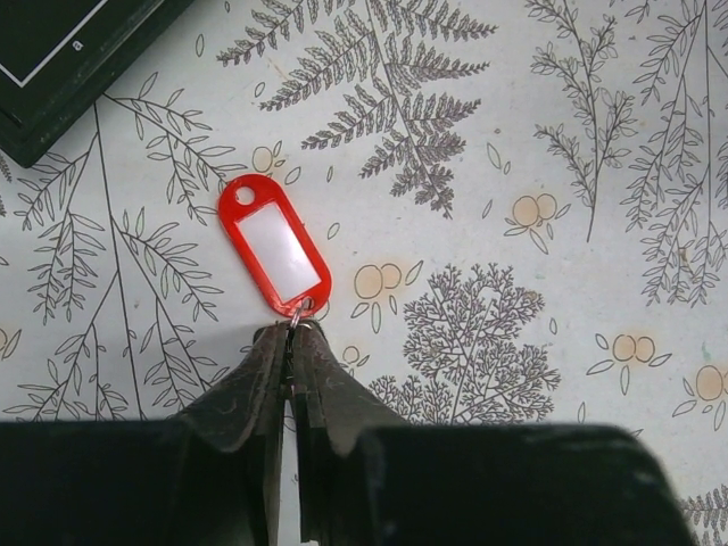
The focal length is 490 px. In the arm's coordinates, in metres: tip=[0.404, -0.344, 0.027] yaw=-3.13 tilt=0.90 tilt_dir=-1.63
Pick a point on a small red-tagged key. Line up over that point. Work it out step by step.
Small red-tagged key: pixel (273, 245)
Going straight down, the gripper lands at: (291, 336)
Error right in the image ~ -0.006 m
Error up in the image ~ 0.030 m
Image right, in the arm's axes = (cos(yaw), sin(yaw)) = (cos(-3.13), sin(-3.13)) = (-1.000, -0.012)
Image up, in the arm's axes = (-sin(yaw), cos(yaw)) = (0.012, -1.000)
Move = error right * image right + error up * image up = -0.006 * (-1.000, -0.012) + 0.030 * (0.012, -1.000) = (0.006, -0.030) m
Target = tip + move = (0.404, -0.344) + (0.006, -0.030) = (0.410, -0.374) m
Distance to move = sqrt(0.006**2 + (-0.030)**2) = 0.031 m
Lined up already (within 0.02 m)? 0.031 >= 0.02, so no
